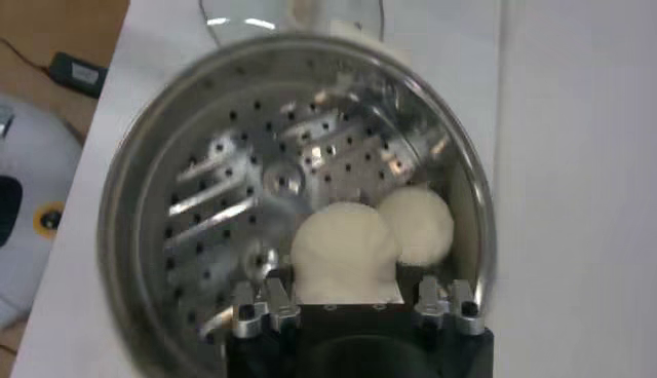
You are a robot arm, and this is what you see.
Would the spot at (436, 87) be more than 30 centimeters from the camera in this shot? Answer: yes
